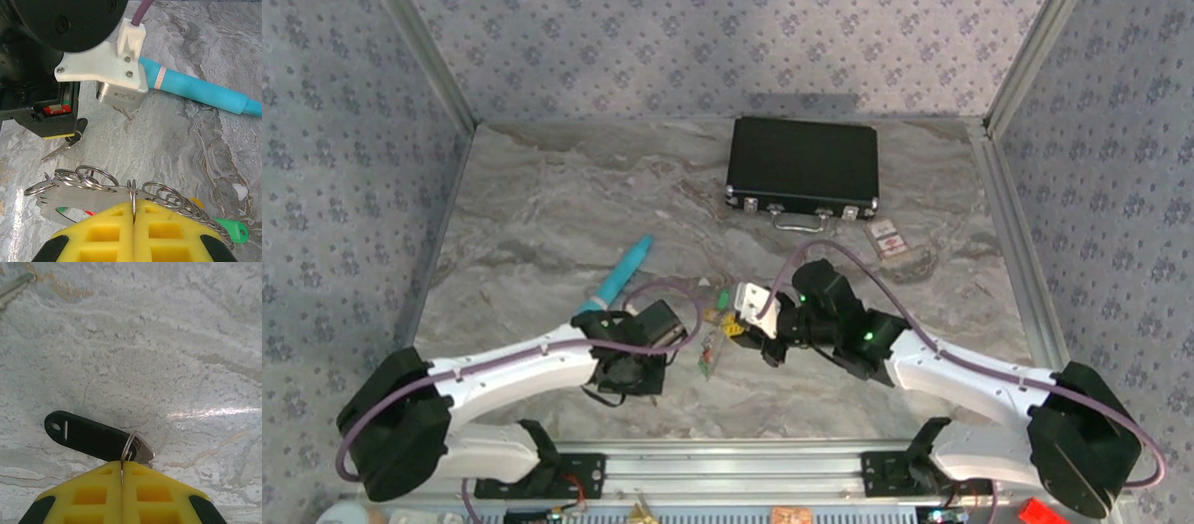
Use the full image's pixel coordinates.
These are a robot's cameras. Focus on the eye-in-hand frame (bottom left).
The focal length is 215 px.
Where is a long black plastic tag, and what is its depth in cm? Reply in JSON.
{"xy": [85, 437], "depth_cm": 10.8}
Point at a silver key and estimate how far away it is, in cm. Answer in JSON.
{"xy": [144, 453], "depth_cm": 11.4}
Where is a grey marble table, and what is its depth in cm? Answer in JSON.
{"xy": [202, 344], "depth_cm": 10.1}
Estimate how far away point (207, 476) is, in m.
0.121
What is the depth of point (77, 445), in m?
0.110
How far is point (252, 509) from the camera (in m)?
0.127
